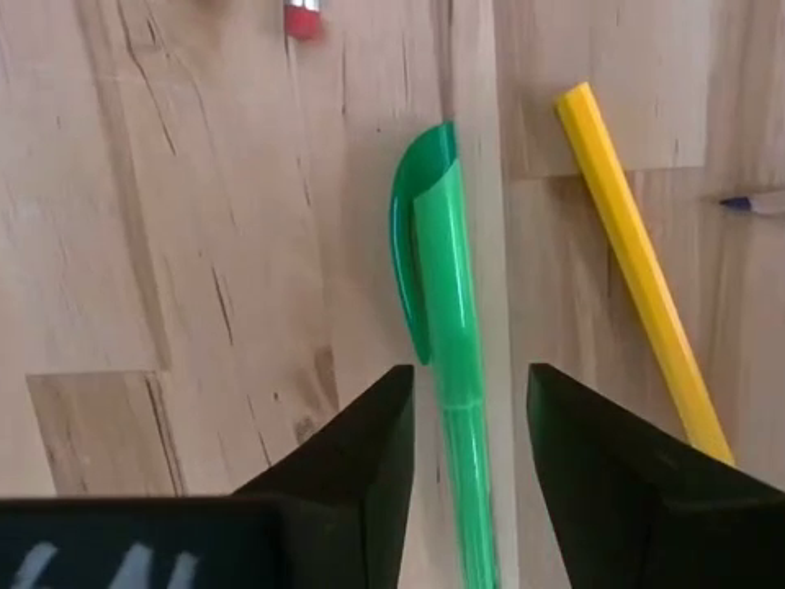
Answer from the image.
Query: From the camera's view, is the claim 'the green pen at (450, 311) is not left of the yellow pencil at (638, 270)' mistaken?
Result: yes
Query: To increase the gap between the green pen at (450, 311) and the yellow pencil at (638, 270) by moving only the green pen at (450, 311), do I sweep it left or right in the image?
Result: left
